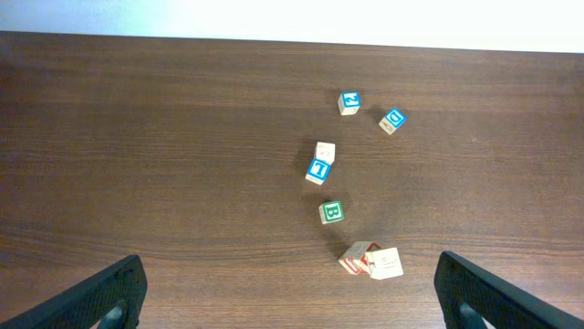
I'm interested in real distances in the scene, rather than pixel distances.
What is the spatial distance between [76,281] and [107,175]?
0.167 meters

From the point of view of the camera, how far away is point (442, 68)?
1.998 ft

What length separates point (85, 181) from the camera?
48.4cm

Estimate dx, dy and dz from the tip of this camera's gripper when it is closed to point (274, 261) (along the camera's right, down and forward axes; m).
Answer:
(-0.030, 0.120, 0.375)

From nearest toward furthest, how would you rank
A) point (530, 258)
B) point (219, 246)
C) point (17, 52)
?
point (219, 246)
point (530, 258)
point (17, 52)

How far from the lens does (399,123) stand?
1.730 ft

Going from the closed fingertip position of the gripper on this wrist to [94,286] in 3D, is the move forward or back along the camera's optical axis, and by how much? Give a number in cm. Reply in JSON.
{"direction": "back", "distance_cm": 2.4}

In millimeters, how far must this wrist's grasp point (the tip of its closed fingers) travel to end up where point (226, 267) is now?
402

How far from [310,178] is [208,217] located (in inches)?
7.09

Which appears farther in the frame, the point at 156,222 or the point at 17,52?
the point at 17,52

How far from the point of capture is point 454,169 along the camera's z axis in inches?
21.37

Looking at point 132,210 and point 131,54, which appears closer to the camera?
point 132,210

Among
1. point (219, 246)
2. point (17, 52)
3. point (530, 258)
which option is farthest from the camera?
point (17, 52)

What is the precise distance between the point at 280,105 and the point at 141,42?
299 mm

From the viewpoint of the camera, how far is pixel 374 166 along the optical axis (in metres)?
0.532

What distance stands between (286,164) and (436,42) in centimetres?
40.8

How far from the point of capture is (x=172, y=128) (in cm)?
52.3

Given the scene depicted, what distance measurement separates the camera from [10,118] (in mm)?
506

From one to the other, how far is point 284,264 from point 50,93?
1.677ft

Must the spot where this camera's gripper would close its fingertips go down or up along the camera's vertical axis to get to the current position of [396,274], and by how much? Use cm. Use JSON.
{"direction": "down", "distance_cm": 8.9}

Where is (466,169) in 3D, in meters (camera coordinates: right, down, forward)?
(0.321, 0.008, 0.545)

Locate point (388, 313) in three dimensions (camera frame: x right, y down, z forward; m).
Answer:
(0.149, 0.233, 0.461)

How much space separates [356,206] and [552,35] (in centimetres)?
53.3

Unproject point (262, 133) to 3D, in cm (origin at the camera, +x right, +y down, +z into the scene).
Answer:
(-5.6, -5.6, 53.3)

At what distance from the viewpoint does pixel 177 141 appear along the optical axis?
0.517 metres

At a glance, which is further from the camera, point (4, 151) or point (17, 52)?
point (17, 52)

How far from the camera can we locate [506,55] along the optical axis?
0.634 m
